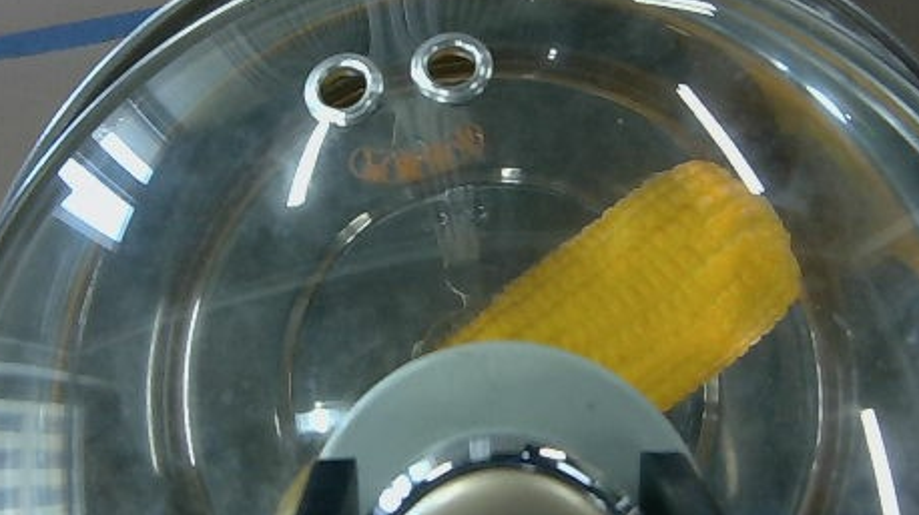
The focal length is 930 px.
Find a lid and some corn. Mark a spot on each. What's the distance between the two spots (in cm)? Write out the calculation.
Lid: pixel (97, 403), depth ≈ 22.2 cm
Corn: pixel (677, 279), depth ≈ 22.8 cm
Gap in the image plane ≈ 14.3 cm
Depth gap = 22.8 - 22.2 = 0.6 cm
Distance = sqrt(gap in the image plane^2 + depth gap^2) = sqrt(14.3^2 + 0.6^2) = 14.3 cm
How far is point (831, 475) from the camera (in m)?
0.238
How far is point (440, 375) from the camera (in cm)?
15.6
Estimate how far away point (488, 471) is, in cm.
13.4
